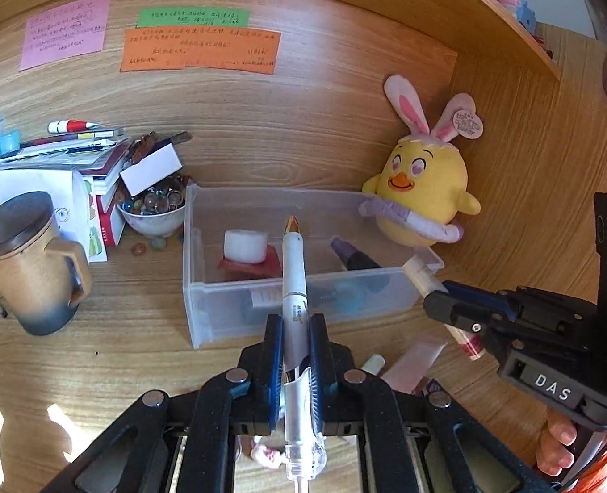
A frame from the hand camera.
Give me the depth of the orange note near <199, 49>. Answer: approximately 0.267 metres
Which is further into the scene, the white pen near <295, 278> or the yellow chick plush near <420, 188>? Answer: the yellow chick plush
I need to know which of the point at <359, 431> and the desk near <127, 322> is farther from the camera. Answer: the desk near <127, 322>
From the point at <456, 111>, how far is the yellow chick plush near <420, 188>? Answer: approximately 0.166 metres
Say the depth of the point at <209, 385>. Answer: approximately 0.071 metres
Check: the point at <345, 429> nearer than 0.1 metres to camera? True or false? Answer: true
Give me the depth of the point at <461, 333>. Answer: approximately 0.145 metres
